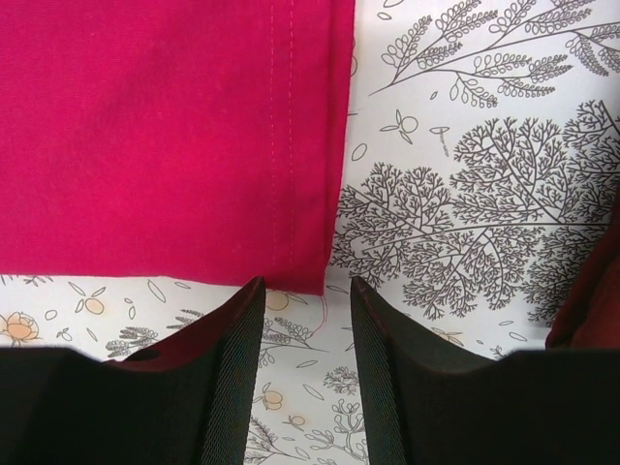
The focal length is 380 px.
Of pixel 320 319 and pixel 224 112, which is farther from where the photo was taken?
pixel 320 319

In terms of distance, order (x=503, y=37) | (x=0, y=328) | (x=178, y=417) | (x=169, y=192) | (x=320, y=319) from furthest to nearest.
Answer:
(x=0, y=328)
(x=320, y=319)
(x=169, y=192)
(x=503, y=37)
(x=178, y=417)

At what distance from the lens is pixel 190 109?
0.448ft

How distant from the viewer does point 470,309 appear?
16.4 centimetres

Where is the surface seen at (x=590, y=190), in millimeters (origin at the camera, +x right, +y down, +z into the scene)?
(103, -17, 138)

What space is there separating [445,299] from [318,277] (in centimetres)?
5.5

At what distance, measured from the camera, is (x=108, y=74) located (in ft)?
0.440

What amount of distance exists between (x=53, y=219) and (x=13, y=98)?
0.049 metres

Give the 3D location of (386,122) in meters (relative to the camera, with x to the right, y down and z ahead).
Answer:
(0.027, -0.041, 0.135)

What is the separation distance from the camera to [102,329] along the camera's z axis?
7.39 inches

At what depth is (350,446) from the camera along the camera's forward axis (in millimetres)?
207

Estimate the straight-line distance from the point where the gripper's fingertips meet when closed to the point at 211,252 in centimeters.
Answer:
4.4

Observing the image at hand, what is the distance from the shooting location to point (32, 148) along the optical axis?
0.488 ft

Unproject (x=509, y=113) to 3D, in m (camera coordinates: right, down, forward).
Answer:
(0.069, -0.042, 0.130)

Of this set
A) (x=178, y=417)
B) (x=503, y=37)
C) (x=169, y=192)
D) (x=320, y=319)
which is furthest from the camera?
(x=320, y=319)

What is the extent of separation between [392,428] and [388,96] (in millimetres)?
105

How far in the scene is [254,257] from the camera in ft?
0.521

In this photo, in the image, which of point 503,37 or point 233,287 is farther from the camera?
point 233,287

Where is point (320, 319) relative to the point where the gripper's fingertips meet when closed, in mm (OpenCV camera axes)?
(6, 18, 24)

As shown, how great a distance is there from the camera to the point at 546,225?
0.145m

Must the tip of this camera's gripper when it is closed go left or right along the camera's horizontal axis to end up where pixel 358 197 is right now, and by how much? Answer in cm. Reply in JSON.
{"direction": "right", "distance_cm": 2.0}

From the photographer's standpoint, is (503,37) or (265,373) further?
(265,373)

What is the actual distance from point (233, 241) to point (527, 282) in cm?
12.2

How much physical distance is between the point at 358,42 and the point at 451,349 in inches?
3.95

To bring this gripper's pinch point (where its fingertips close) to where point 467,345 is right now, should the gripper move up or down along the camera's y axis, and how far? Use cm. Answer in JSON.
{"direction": "down", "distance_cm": 3.0}

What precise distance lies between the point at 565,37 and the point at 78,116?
6.70 inches

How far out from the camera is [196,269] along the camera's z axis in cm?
16.6
